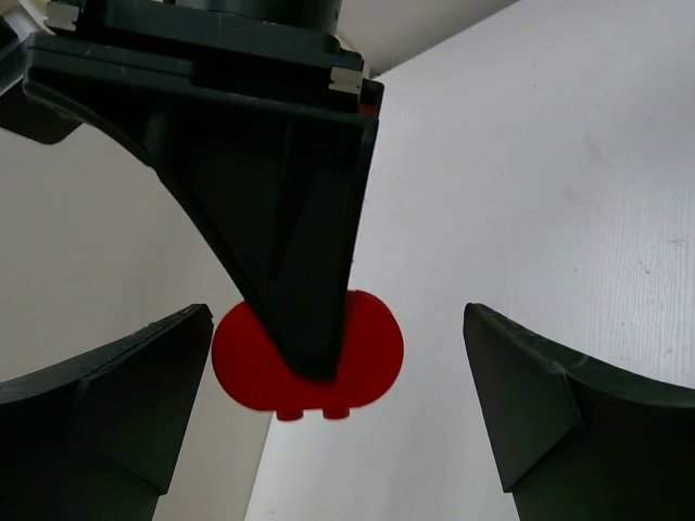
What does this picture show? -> It shows a rounded red object by the tip of a black tapered part, with dark gripper fingers at both sides and a pale background.
How far laterally do the gripper fingers have to travel to be aligned with the point located at column 375, row 347? Measure in inches. Use signs: + is right. -> +0.5
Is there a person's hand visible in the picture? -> No, there is no hand in view.
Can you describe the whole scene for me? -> A black, tapered mechanical part comes down from the top of the view, with a rounded red piece at its lower end. Two dark gripper fingers reach in from the left and right edges. Behind them are plain pale surfaces, one whitish and one more beige.
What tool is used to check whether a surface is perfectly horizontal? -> A spirit level
